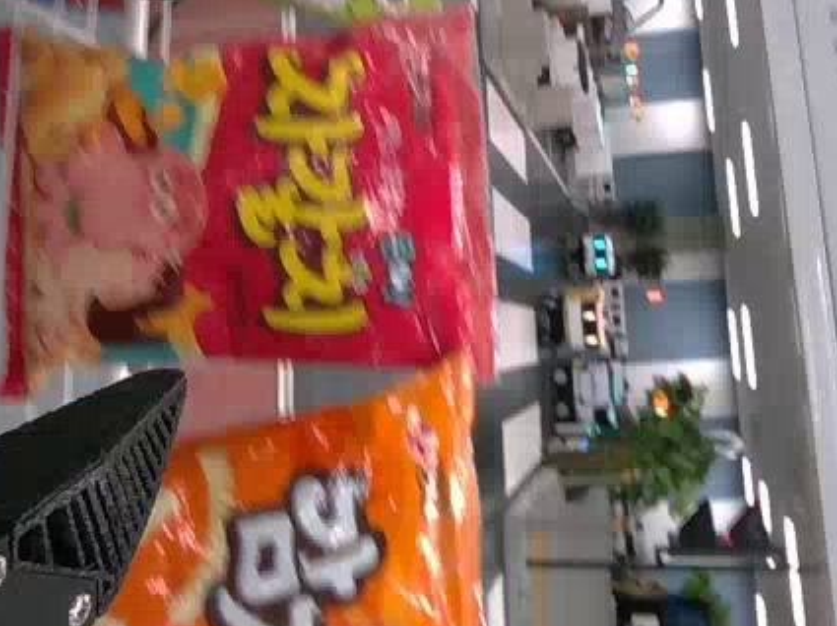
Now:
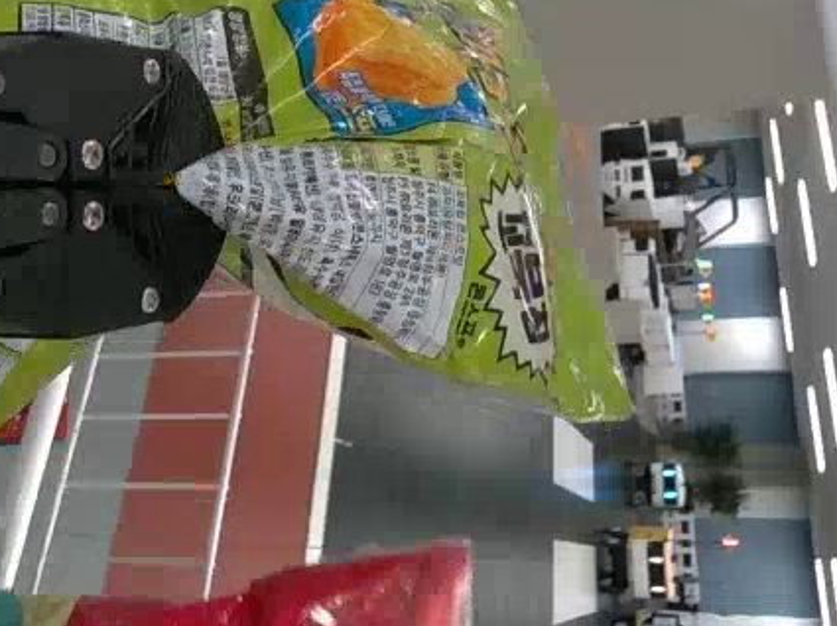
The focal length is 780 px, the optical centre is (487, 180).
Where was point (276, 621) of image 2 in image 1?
[359, 41]
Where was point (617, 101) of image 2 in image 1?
out of view
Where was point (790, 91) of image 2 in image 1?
out of view
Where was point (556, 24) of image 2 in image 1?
out of view
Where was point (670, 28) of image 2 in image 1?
out of view
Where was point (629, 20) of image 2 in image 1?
out of view
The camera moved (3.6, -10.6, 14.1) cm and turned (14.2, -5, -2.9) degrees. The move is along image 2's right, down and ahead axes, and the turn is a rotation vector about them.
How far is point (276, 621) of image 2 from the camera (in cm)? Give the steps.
In image 1: (359, 41)
Lens distortion: small
Corrected for the turn = (359, 41) rotated by (-14.2, 5, 2.9) degrees = (432, 232)
Disparity in y = 232 − 621 = -389 px
Pixels from centre = 232 − 180 = 52 px
Depth = (focal length × move down − pixels from centre × move ahead) ÷ disparity = (780 × (-10.6) − 52 × 14.1) ÷ (-389) = (-8268 − 733.2) ÷ (-389) = -9001.2 ÷ (-389) = 23.1 cm
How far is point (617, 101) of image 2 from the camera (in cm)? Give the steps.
In image 1: out of view, so can't triangulate
Estimated depth ≈ 234.4 cm
